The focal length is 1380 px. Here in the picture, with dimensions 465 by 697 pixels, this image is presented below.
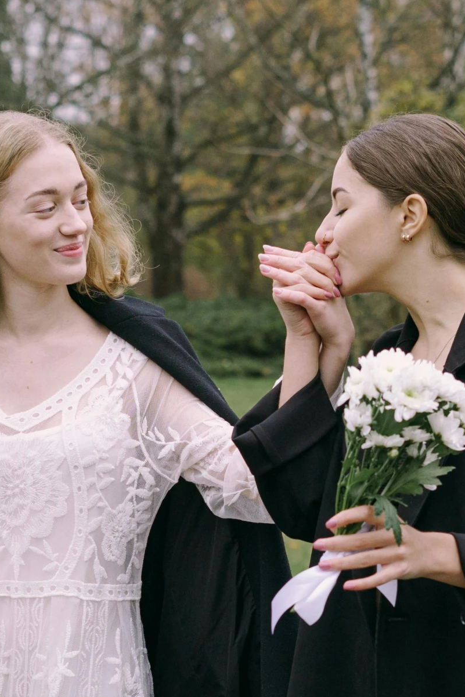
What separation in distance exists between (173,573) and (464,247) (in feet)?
3.94

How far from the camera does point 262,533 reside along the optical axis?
127 inches

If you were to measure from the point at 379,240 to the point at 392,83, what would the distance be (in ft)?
59.3

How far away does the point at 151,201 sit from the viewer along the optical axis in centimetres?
2531

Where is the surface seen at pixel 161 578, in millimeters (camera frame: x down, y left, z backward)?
(555, 173, -3352)

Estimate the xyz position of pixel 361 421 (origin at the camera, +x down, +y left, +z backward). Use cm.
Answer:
(11, -20, -214)

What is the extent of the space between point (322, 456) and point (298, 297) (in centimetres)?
31

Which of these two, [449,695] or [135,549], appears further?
[135,549]

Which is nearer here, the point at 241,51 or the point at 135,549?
the point at 135,549

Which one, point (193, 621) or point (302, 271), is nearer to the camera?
point (302, 271)

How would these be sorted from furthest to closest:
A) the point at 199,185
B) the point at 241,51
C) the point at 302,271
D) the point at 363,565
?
the point at 199,185
the point at 241,51
the point at 302,271
the point at 363,565

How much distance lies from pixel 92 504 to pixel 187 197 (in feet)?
74.2

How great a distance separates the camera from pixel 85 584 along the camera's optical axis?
9.90 feet

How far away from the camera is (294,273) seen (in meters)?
2.60

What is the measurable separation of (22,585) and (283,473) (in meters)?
0.72

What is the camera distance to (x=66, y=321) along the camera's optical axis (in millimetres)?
3265

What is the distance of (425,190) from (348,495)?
60cm

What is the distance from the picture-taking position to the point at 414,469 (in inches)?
84.7

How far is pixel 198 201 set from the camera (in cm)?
2431

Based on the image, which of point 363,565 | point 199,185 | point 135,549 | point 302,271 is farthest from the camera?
point 199,185

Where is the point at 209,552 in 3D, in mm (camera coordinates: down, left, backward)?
(484, 54, -3298)

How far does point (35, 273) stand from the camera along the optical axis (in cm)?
312

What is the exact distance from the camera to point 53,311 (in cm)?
326
